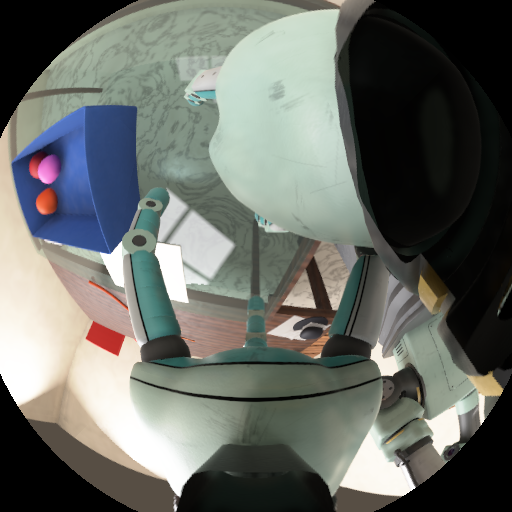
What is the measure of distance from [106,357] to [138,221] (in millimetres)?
3297

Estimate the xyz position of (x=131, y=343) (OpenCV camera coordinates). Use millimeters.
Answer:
(-2069, 1454, 2023)

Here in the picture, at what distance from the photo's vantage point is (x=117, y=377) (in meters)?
1.50

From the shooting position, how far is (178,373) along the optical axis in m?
0.03

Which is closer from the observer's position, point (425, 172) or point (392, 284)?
point (425, 172)

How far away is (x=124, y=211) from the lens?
264 millimetres

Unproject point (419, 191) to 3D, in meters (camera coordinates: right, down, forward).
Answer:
(0.023, -0.009, 0.015)

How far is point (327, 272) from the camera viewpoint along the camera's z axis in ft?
5.10

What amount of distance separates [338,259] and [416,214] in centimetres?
160.8

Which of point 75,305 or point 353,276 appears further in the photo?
point 75,305

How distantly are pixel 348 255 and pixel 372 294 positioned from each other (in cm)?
55.9

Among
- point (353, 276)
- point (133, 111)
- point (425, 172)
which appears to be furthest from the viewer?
point (133, 111)

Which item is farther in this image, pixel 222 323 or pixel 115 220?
pixel 222 323

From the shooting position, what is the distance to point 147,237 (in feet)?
0.23

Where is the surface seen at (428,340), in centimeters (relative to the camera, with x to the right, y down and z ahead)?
(33.7, 16.5, 17.6)

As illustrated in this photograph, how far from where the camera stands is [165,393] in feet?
0.09

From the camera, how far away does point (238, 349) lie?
0.110 feet

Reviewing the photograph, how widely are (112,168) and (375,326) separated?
37.1 centimetres

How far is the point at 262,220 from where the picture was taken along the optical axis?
0.14 metres

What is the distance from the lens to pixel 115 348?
1093 millimetres

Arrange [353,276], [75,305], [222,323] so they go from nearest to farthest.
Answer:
[353,276] < [222,323] < [75,305]
